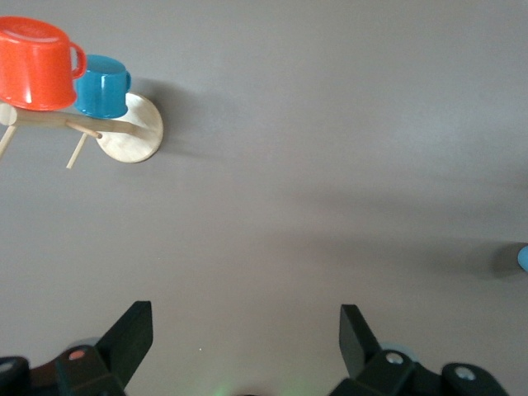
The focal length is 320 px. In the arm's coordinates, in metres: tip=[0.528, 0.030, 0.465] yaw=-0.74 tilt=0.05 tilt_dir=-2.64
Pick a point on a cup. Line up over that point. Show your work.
Cup: pixel (37, 76)
Going straight down, the gripper lands at: (265, 201)
Error right in the image: about -0.224 m
Error up in the image: about 0.173 m
Image right, in the arm's axes = (cos(yaw), sin(yaw)) = (cos(-0.74), sin(-0.74)) = (0.738, -0.674)
Image up, in the arm's axes = (-sin(yaw), cos(yaw)) = (0.674, 0.738)
Move = error right * image right + error up * image up = -0.224 * (0.738, -0.674) + 0.173 * (0.674, 0.738) = (-0.049, 0.279) m
Target = tip + move = (0.528, 0.030) + (-0.049, 0.279) = (0.479, 0.309) m
Distance to move = sqrt((-0.049)^2 + 0.279^2) = 0.283 m
Lined up to begin with (within 0.02 m)? 0.283 >= 0.02, so no
